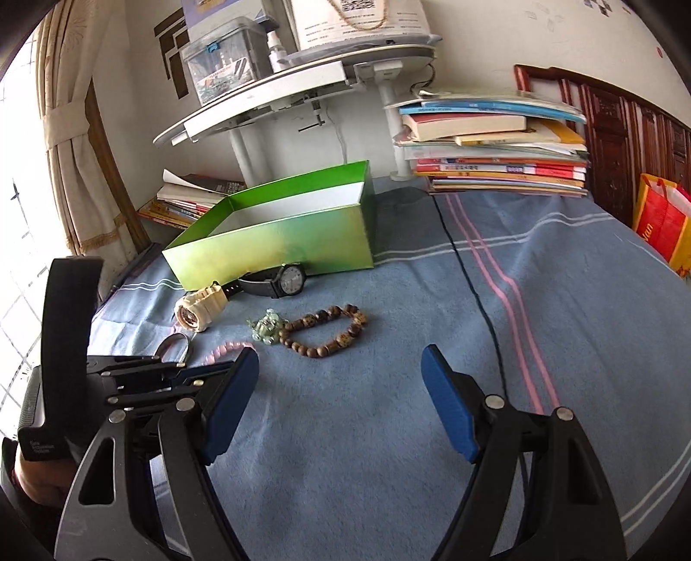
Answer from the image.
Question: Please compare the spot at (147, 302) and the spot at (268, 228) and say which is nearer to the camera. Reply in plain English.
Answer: That would be the spot at (268, 228).

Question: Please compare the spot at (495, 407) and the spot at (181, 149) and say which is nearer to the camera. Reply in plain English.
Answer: That would be the spot at (495, 407).

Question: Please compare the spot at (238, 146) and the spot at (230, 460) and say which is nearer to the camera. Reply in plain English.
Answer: That would be the spot at (230, 460).

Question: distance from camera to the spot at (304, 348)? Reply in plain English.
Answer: That's 203 mm.

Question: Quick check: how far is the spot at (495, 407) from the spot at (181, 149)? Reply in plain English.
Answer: roughly 824 mm

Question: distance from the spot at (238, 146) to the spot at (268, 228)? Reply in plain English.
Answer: Looks like 385 mm.

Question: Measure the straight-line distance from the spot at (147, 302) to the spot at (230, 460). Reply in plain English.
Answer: Approximately 341 mm.

